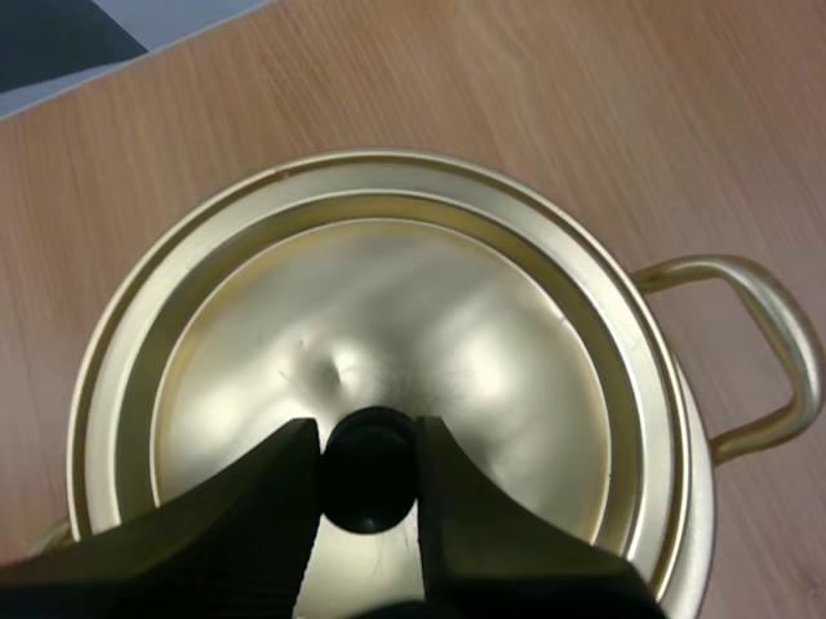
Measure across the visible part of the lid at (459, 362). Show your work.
True size ≈ 16.3 cm
Opposite edges: (97, 331), (676, 381)
Apparent size = √((676 - 97)² + (381 - 331)²) = 581 px
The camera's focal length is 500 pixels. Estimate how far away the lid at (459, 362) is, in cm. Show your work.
Distance = focal length · true size / apparent size = 500 · 16.3 / 581 = 14.0 cm
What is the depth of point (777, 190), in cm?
21.0
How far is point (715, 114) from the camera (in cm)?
21.9
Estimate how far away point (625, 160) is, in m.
0.222
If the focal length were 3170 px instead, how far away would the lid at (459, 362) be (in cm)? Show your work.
Distance = focal length · true size / apparent size = 3170 · 16.3 / 581 = 88.9 cm
